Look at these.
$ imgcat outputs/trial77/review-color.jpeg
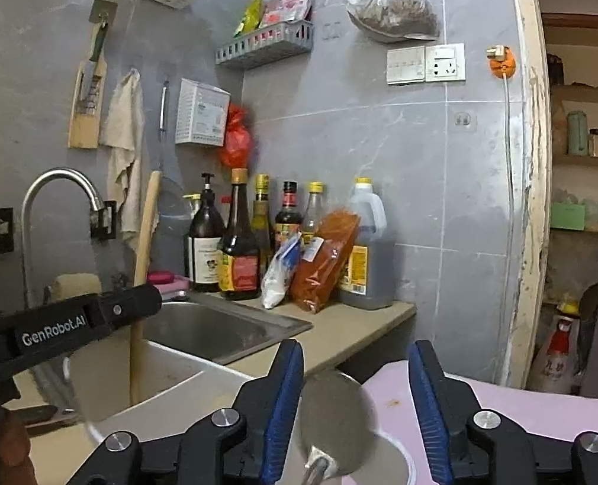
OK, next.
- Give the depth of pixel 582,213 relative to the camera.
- 130.9 cm
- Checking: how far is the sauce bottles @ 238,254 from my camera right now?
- 71.0 cm
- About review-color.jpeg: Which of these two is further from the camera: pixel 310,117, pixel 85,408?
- pixel 310,117
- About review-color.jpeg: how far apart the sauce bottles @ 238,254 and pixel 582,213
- 154.4 cm
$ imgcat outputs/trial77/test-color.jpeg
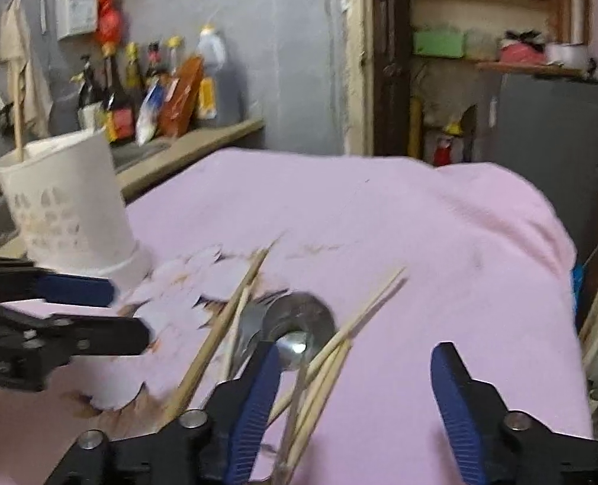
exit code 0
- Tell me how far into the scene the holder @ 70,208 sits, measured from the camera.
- 24.2 cm
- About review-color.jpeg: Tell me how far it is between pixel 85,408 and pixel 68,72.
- 72.3 cm
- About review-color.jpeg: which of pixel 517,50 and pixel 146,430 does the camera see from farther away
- pixel 517,50
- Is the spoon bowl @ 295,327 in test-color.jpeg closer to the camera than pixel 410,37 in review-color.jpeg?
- yes
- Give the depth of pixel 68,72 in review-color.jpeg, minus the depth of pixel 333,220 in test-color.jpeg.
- 24.5 cm
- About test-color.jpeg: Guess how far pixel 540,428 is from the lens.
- 6.2 cm
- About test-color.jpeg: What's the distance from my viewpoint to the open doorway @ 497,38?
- 146.0 cm
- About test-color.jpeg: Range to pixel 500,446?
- 6.3 cm
